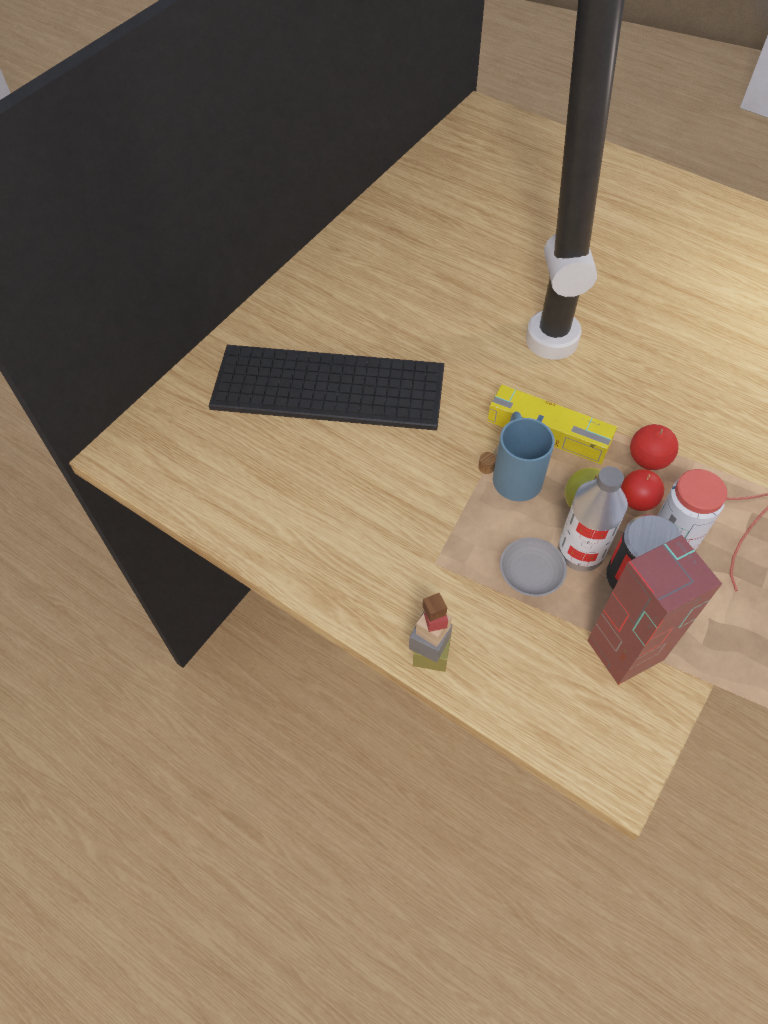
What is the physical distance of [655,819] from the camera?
1.742m

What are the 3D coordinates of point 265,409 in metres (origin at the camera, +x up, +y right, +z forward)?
(0.159, -0.184, 1.265)

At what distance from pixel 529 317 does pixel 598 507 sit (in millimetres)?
496

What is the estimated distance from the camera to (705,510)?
3.415ft

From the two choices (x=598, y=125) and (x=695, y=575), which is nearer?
(x=695, y=575)

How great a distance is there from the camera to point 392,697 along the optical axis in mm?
1888

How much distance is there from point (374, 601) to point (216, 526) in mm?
257

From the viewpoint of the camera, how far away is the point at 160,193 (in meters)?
1.118

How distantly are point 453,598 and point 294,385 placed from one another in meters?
0.433

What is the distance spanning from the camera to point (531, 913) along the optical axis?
64.89 inches

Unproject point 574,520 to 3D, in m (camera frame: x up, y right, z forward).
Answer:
(-0.011, 0.245, 1.050)

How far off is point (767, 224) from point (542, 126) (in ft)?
1.605

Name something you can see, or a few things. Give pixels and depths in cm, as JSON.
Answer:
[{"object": "keyboard", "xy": [329, 387], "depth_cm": 128.3}, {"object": "jar", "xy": [695, 504], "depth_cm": 104.1}]

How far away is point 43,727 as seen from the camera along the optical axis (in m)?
1.857

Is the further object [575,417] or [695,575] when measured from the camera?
[575,417]

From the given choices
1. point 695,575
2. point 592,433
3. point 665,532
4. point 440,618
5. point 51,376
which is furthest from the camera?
point 592,433

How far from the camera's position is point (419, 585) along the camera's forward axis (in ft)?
3.668

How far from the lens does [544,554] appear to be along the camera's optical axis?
113.4 cm
